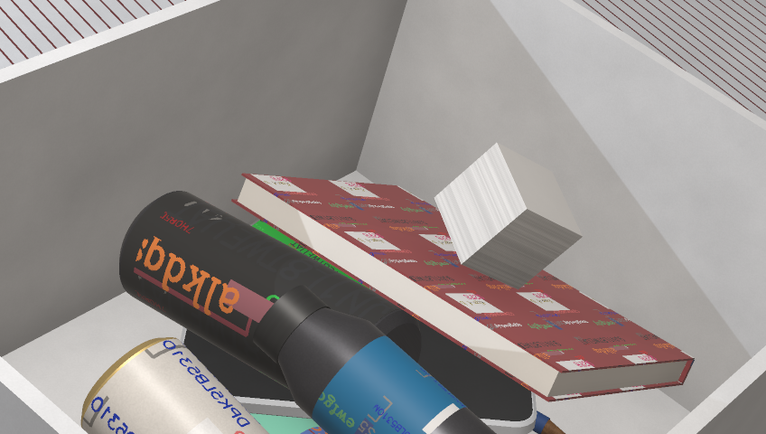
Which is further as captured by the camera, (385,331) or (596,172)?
(596,172)

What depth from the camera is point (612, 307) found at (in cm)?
87.4

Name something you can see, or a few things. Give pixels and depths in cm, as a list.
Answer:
- book (461, 298): 67.4 cm
- cube (507, 217): 68.9 cm

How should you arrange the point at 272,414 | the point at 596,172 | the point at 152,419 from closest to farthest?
the point at 152,419, the point at 272,414, the point at 596,172

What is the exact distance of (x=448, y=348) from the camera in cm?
74.2

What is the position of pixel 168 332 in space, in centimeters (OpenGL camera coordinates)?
(-10.6, -5.7, -81.5)

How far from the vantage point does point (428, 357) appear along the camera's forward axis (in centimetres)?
73.4

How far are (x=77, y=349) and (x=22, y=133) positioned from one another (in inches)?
5.60

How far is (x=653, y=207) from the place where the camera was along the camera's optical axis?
32.85 inches

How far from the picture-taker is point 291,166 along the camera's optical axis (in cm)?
89.3

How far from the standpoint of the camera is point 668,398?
0.871 metres

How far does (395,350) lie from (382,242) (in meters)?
0.092

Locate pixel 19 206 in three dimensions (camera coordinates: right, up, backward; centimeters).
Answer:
(-15.8, 0.5, -71.6)

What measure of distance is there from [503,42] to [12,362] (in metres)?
0.297

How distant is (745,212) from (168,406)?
31.2 centimetres

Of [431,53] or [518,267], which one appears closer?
[518,267]

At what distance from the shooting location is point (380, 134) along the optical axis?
93.6cm

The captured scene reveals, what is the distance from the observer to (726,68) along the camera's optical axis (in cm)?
116.9
